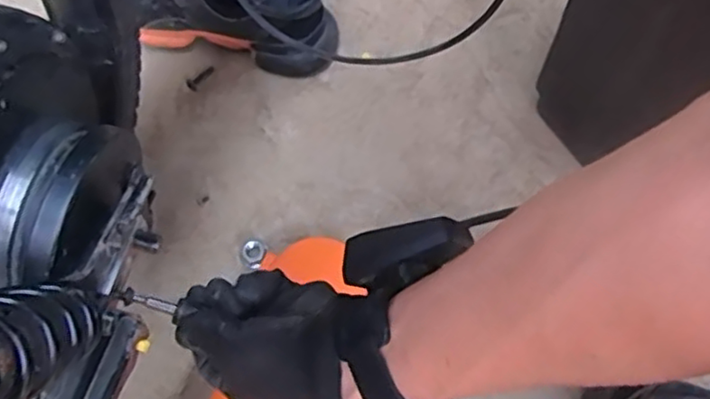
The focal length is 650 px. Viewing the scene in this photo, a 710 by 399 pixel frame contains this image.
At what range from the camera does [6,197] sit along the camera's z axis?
36.1cm

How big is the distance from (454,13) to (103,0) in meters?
0.40

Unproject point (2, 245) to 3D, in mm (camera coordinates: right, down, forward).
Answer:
(-196, 25, 360)

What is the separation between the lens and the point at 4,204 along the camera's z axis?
361 millimetres

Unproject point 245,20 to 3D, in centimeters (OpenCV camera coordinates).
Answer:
(-10.1, -16.5, 59.8)

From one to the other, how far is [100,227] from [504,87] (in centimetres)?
43.8

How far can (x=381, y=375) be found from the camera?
0.31 meters

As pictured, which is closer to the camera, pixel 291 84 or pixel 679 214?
pixel 679 214

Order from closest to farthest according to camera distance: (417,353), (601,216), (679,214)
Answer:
(679,214) < (601,216) < (417,353)

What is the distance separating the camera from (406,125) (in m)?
0.65

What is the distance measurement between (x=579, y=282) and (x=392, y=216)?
403 millimetres

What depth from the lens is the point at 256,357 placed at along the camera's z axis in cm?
33.6

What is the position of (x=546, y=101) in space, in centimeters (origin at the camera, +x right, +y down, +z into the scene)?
(18.4, -9.4, 62.4)

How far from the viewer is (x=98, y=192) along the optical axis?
393 millimetres

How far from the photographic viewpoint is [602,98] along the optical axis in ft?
1.75

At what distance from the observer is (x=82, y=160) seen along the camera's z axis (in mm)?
370

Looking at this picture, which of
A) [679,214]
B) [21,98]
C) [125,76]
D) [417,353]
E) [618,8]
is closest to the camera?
[679,214]

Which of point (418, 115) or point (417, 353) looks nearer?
point (417, 353)

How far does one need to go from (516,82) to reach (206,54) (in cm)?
32.9

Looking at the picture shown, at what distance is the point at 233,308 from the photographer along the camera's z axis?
1.250 feet

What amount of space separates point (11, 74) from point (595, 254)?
0.31 m

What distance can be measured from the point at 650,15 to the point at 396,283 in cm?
26.4
